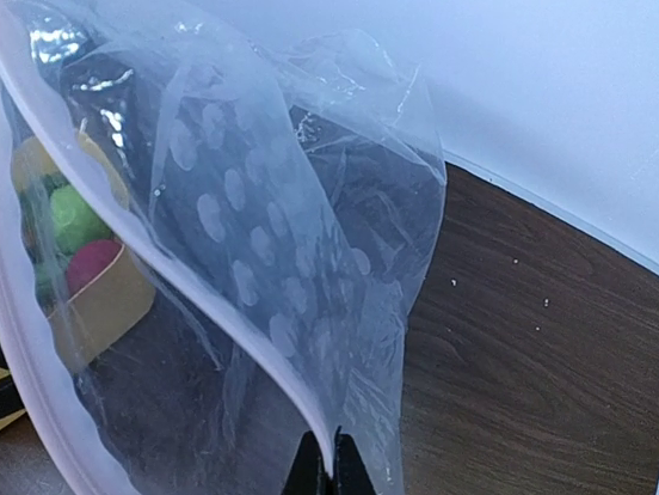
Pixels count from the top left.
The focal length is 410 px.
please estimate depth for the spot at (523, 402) About 34.4cm.
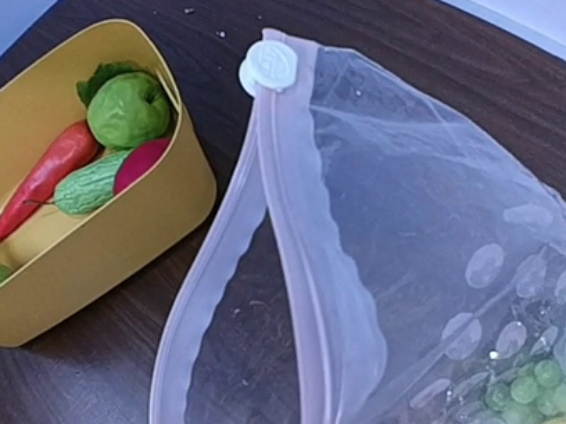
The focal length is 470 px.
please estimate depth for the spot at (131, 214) About 32.2cm.
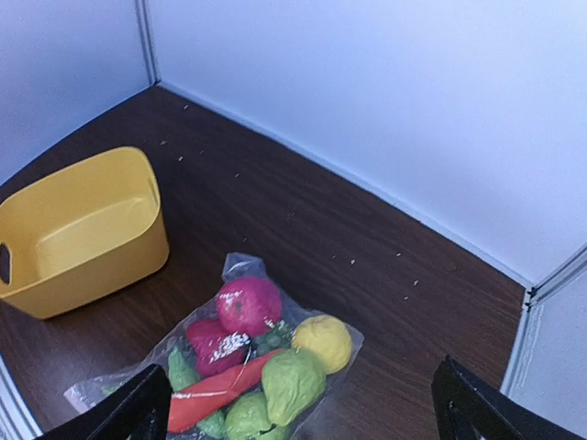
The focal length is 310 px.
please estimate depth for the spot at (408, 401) About 36.3cm.
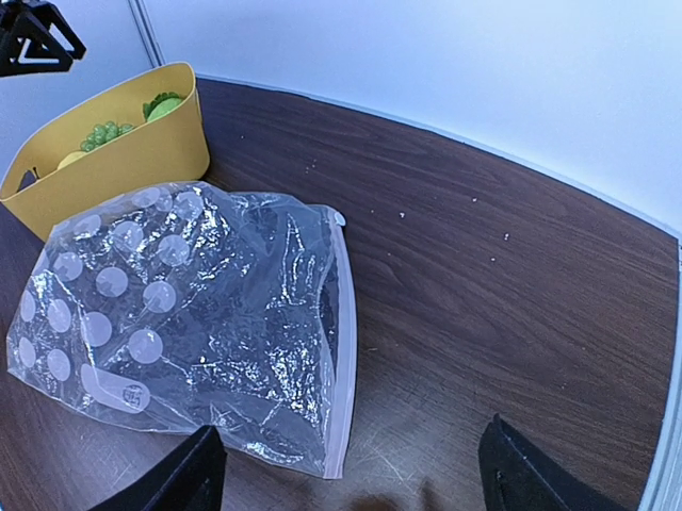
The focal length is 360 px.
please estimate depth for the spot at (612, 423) About 22.1cm.
